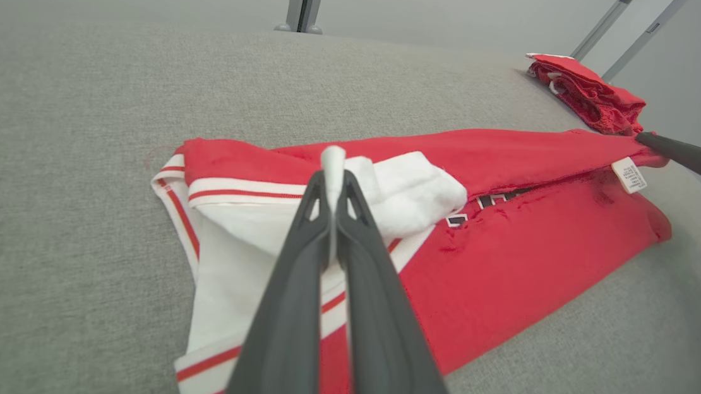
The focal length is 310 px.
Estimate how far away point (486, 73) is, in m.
0.452
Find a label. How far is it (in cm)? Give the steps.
Pixel: (623, 167)
Endpoints: (619, 160), (638, 190)
Span in pixels = √((638 − 619)² + (190 − 160)²) = 36 px
True span ≈ 3.2 cm
Depth = focal length × true span ÷ span in pixels = 310 × 3.2 ÷ 36 = 27.6 cm
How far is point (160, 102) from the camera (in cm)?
24.0
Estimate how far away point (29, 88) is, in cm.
21.8
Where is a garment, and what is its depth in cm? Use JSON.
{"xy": [604, 104], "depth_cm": 41.6}
